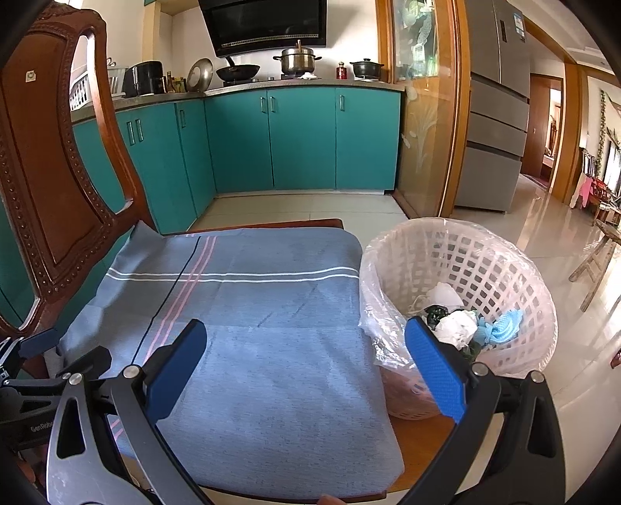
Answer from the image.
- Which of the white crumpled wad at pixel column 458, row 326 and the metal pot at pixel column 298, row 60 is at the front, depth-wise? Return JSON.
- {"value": "white crumpled wad"}
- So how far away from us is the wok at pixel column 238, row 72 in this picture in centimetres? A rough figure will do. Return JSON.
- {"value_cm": 123}
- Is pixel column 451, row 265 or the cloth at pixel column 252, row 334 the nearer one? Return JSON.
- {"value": "cloth at pixel column 252, row 334"}
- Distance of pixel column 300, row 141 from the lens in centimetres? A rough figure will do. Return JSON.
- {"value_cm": 141}
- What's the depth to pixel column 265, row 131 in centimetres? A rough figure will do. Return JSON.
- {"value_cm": 136}
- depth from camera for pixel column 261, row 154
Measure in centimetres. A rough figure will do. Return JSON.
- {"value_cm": 145}
